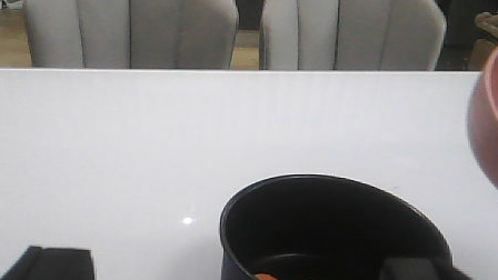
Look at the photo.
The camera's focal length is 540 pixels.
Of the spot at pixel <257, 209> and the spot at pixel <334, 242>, the spot at pixel <257, 209> is higher.
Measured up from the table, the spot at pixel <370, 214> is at 70 mm.
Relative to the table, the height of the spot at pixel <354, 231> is 46 mm.
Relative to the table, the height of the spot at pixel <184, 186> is 0 mm.
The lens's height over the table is 325 mm.
